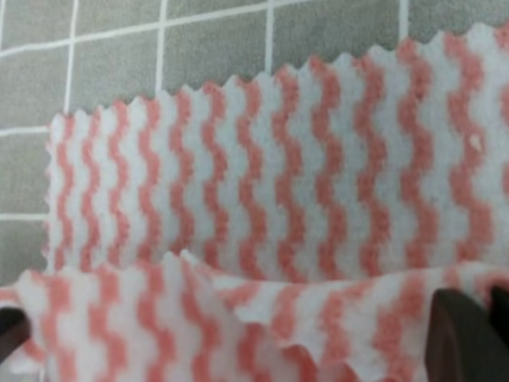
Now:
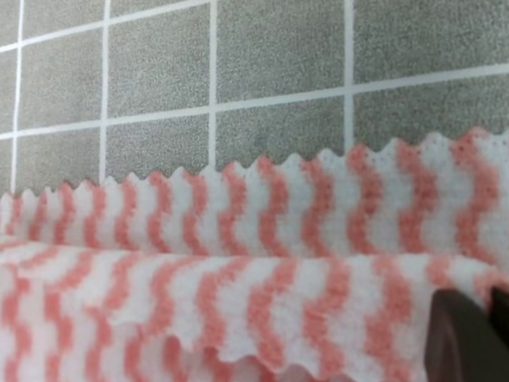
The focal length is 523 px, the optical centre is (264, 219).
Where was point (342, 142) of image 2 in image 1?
[397, 28]
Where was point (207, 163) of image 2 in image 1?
[264, 56]
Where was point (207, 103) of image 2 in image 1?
[265, 0]
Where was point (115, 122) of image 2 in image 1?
[173, 23]
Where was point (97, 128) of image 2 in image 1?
[156, 30]
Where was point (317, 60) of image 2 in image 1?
out of view
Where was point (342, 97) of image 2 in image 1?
out of view
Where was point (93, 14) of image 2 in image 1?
out of view
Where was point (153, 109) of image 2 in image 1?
[212, 9]
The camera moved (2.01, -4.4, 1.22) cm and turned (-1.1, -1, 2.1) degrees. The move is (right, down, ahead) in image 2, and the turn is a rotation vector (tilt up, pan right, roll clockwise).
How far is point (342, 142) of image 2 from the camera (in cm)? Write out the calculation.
Match in image 1: (397, 28)
Lens distortion: small
With the camera's turn undone = (397, 28) rotated by (1.1, 1, -2.1) degrees = (400, 11)
Shift in y = 11 − 142 = -131 px
Pixels from centre = 11 − 219 = -208 px
Depth = (focal length × move down − pixels from centre × move ahead) / shift = (523 × (-4.4) − (-208) × 1.22) / (-131) = (-2301.2 − (-253.76)) / (-131) = -2047.44 / (-131) = 15.6 cm
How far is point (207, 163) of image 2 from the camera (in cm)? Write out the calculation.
Match in image 1: (264, 56)
Lens distortion: small
With the camera's turn undone = (264, 56) rotated by (1.1, 1, -2.1) degrees = (267, 45)
Shift in y = 45 − 163 = -118 px
Pixels from centre = 45 − 219 = -174 px
Depth = (focal length × move down − pixels from centre × move ahead) / shift = (523 × (-4.4) − (-174) × 1.22) / (-118) = (-2301.2 − (-212.28)) / (-118) = -2088.92 / (-118) = 17.7 cm
